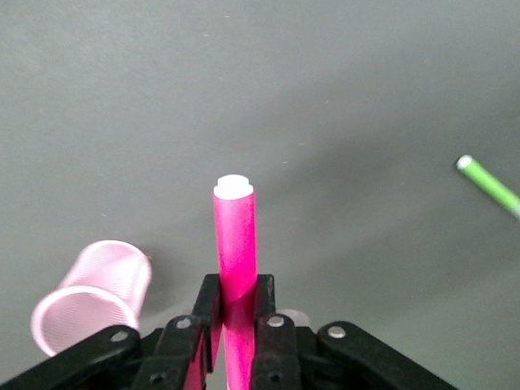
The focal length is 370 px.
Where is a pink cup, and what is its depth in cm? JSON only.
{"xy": [104, 263], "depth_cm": 38.8}
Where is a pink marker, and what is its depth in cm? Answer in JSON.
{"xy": [234, 192], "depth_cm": 13.0}
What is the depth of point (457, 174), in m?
0.44
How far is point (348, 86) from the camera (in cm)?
39.1
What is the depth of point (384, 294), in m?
0.48
